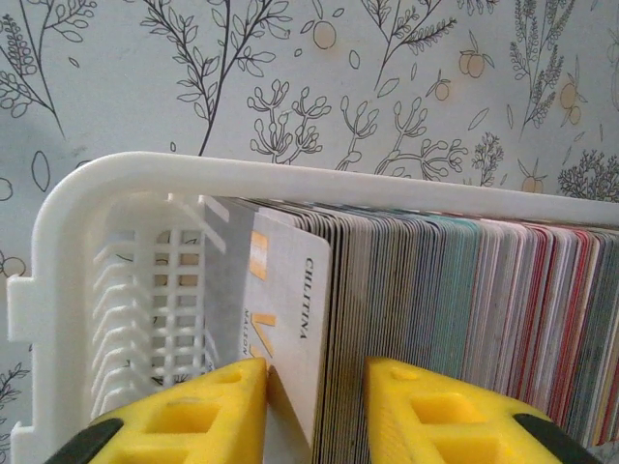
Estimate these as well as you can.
distance from camera to the white basket located at [57, 290]: 7.9cm
the point at [217, 242] depth value: 11.5cm
distance from the white basket located at [57, 290] to the point at [469, 34]: 16.7cm
the point at [245, 180] range from camera: 8.9cm
sensor-to-point at [2, 119] distance: 10.2cm
